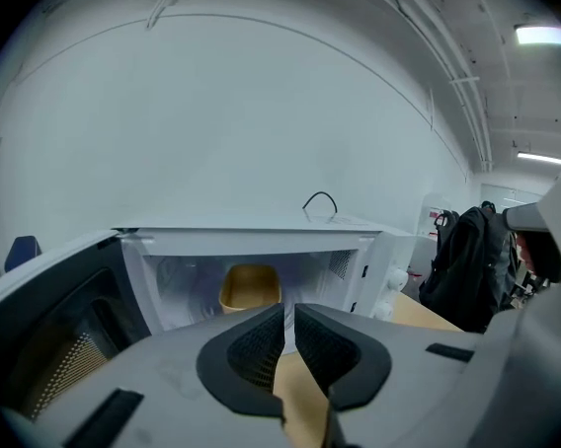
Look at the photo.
**Question:** Between the surface at (159, 315) and the tan container located at (249, 285), what's the distance?
**Answer:** 20.9 centimeters

**Question:** For this image, determine the depth of the tan container located at (249, 285).
**Answer:** 33.0 centimeters

**Question:** How far away does the surface at (361, 313) sit from the point where this was shot?
**Answer:** 22.6 centimeters

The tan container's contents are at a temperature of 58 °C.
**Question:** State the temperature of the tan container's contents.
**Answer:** 58 °C

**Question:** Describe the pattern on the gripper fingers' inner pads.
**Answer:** Fine, textured grid

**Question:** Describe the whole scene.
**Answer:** A gripper with two black fingers points toward an open white microwave with a yellowish-tan container inside. A plain white wall rises behind it, and dark bags sit off to the right. Pipes and bright lights run along the ceiling.

